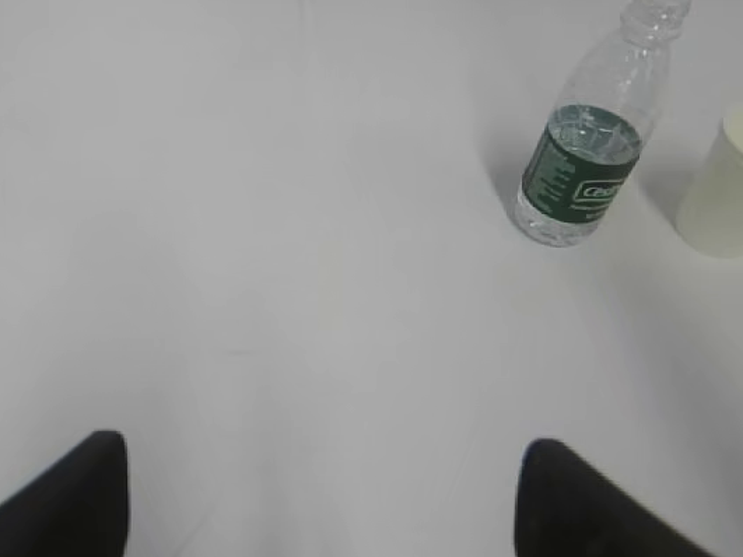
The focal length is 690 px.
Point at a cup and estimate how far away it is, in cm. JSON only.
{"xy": [726, 185], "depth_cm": 43.9}
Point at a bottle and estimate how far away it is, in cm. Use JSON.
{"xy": [586, 146], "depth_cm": 41.3}
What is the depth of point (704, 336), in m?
0.43
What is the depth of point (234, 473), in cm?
35.3
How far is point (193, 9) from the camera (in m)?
0.63
